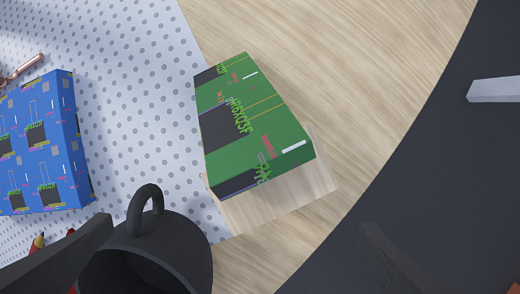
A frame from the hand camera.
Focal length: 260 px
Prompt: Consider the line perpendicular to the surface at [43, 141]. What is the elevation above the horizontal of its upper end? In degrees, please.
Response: 90

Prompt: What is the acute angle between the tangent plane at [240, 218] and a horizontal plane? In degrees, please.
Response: 0

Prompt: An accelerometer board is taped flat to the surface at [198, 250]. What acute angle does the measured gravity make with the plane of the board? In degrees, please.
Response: 4

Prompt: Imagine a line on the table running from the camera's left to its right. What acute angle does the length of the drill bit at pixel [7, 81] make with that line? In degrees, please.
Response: 16

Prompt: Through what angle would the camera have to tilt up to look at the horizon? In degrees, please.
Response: 83

